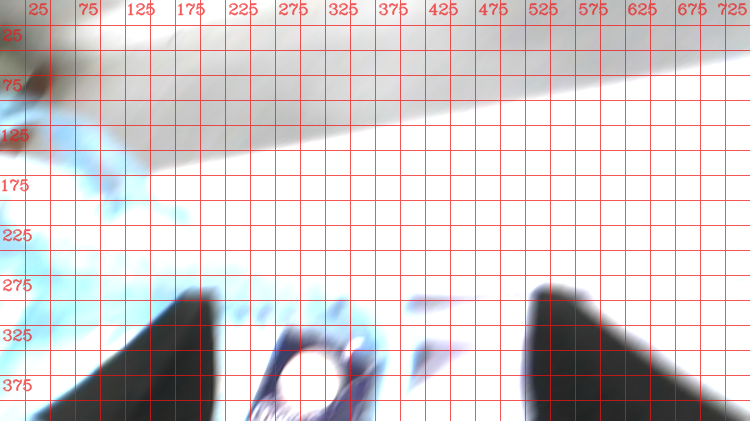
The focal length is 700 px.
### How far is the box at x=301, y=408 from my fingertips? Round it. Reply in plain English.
approx 17 centimetres

